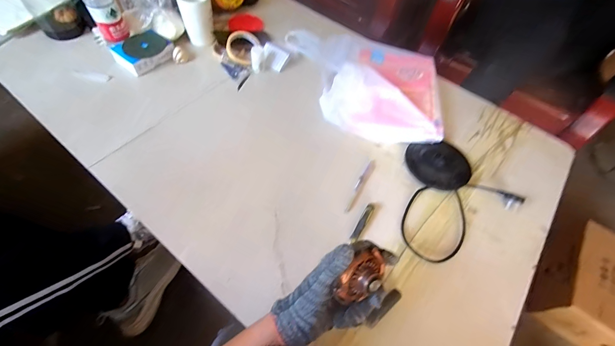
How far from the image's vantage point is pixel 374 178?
2.063 feet

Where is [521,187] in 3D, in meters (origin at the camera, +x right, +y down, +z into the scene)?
(0.475, 0.032, 0.651)

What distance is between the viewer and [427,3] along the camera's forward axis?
148.6 cm

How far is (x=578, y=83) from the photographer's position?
101.3 cm

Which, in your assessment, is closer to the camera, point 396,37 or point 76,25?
point 76,25

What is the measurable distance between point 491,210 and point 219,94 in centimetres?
68.3

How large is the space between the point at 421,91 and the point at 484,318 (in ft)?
1.67

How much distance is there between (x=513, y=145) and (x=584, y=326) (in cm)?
58.8

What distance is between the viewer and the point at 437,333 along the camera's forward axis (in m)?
0.48

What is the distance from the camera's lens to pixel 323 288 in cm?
32.1

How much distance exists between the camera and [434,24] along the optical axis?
3.556ft

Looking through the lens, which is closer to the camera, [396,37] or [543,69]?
[543,69]

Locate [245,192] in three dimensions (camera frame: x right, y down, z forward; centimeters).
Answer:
(-12.7, 4.1, 59.8)

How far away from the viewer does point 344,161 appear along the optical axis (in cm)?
64.0

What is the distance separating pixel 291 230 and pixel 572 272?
0.91m

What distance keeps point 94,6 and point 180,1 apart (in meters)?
0.19

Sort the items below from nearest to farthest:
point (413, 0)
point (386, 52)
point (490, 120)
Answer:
1. point (490, 120)
2. point (386, 52)
3. point (413, 0)

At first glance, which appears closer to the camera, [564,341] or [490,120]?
[490,120]

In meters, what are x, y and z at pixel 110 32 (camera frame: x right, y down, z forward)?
(-0.494, -0.353, 0.735)

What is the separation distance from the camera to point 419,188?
2.025 ft

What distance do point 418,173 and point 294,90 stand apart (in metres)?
0.37

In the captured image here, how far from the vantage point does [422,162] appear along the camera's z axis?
0.65 m

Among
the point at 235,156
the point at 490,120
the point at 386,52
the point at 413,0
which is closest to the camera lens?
the point at 235,156
